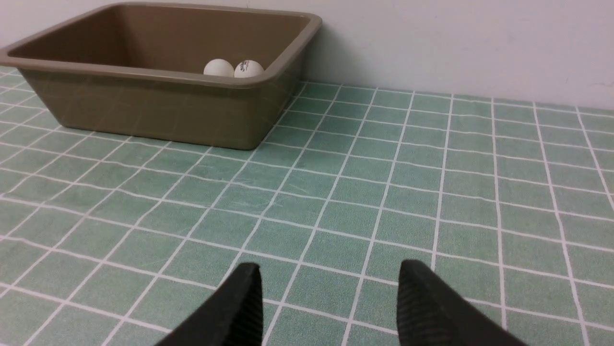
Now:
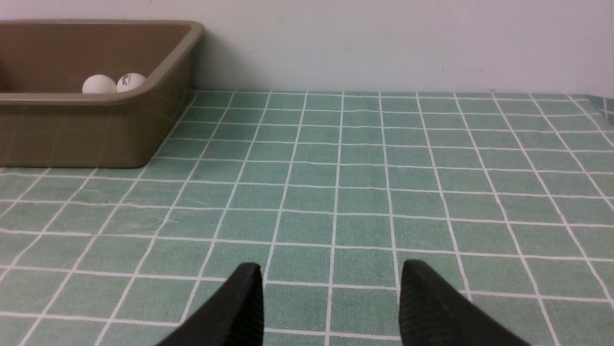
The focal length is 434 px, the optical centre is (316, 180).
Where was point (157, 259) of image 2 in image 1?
[262, 238]
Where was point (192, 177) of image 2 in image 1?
[297, 164]
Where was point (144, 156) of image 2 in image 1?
[255, 140]
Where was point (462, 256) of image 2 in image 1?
[577, 284]
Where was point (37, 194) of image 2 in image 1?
[159, 164]
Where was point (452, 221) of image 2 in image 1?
[567, 244]
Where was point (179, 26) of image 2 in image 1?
[298, 17]
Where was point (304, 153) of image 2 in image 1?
[408, 154]
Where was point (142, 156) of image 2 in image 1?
[253, 140]
